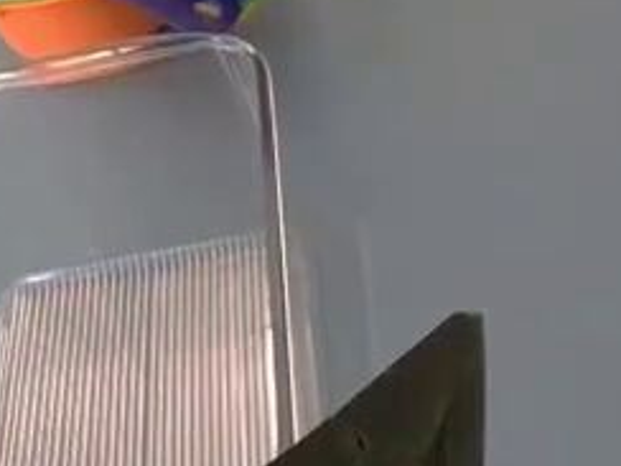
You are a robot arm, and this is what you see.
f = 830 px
Estimate the distance that separates pixel (217, 207) and pixel (184, 276).
(A) 8.2cm (B) 13.0cm (C) 5.2cm (D) 3.3cm
Answer: D
Give me the depth of pixel (520, 398).
(A) 27.8cm (B) 109.6cm (C) 43.9cm (D) 69.4cm
Answer: A
Based on this photo, what's the distance between pixel (596, 281) and pixel (6, 457)?
(A) 10.8cm (B) 21.7cm
Answer: B
Does the camera see pixel (29, 174) at a greater distance than pixel (596, 281)?
(A) No (B) Yes
Answer: B
How distant is pixel (520, 398) from pixel (21, 281)?
(A) 12.3cm (B) 7.6cm (C) 32.4cm (D) 20.0cm
Answer: D
